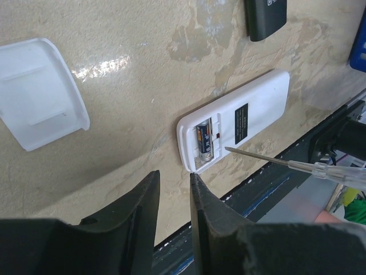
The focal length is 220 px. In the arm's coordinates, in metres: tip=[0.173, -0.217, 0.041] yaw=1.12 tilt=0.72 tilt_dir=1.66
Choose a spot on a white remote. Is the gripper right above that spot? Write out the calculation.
White remote: pixel (243, 117)
Spot straight below the gripper: (150, 154)
Error right in the picture ~ 0.080 m
Error up in the picture ~ 0.019 m
Picture right, in the arm's axes = (cos(yaw), sin(yaw)) = (cos(1.12), sin(1.12)) = (0.436, 0.900)
Picture up, in the arm's axes = (-sin(yaw), cos(yaw)) = (-0.900, 0.436)
Move = error right * picture right + error up * picture up = 0.080 * (0.436, 0.900) + 0.019 * (-0.900, 0.436) = (0.018, 0.080) m
Goal = tip + move = (0.173, -0.217) + (0.018, 0.080) = (0.191, -0.137) m
Distance to move = sqrt(0.018**2 + 0.080**2) = 0.082 m
Lined up (within 0.02 m)? 0.082 >= 0.02, so no
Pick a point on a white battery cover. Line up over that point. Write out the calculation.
White battery cover: pixel (37, 91)
Spot straight below the gripper: (150, 154)
Error right in the picture ~ -0.060 m
Error up in the picture ~ 0.061 m
Picture right, in the arm's axes = (cos(yaw), sin(yaw)) = (cos(1.12), sin(1.12)) = (0.436, 0.900)
Picture up, in the arm's axes = (-sin(yaw), cos(yaw)) = (-0.900, 0.436)
Move = error right * picture right + error up * picture up = -0.060 * (0.436, 0.900) + 0.061 * (-0.900, 0.436) = (-0.081, -0.027) m
Goal = tip + move = (0.173, -0.217) + (-0.081, -0.027) = (0.092, -0.244) m
Distance to move = sqrt((-0.081)**2 + (-0.027)**2) = 0.085 m
Lined up before moving (within 0.02 m)? 0.085 >= 0.02, so no
